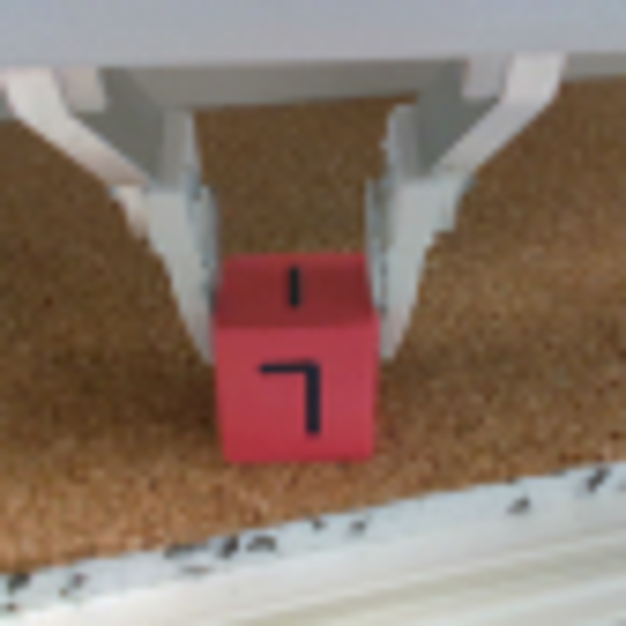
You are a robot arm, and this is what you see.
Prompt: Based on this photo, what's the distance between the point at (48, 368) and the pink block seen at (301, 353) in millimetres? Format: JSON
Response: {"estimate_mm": 75}

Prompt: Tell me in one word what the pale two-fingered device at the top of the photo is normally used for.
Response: Grasping

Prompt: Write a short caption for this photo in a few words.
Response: Robot fingers around a red cube

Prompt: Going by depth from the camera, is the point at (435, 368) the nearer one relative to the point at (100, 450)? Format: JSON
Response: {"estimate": false}

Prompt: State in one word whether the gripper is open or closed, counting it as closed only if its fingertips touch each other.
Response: Open

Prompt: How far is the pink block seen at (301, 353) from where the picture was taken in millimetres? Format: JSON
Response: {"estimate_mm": 168}

